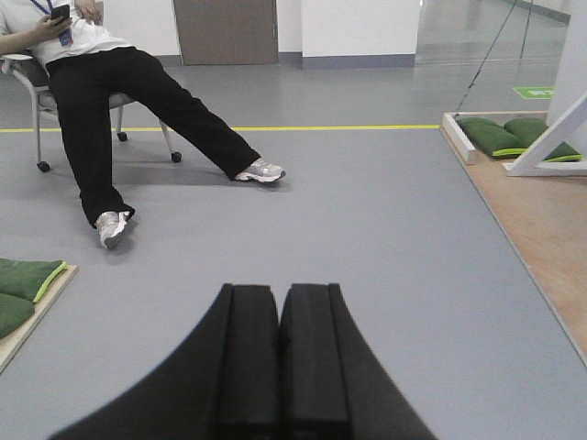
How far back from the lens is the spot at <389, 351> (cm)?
121.5 cm
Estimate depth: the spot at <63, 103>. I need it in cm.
179.7 cm
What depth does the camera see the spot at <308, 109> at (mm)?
2997 mm
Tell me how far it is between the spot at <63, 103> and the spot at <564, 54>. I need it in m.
2.313 m
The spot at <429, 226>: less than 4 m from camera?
Yes
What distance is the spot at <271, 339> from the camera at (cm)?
11.0 cm
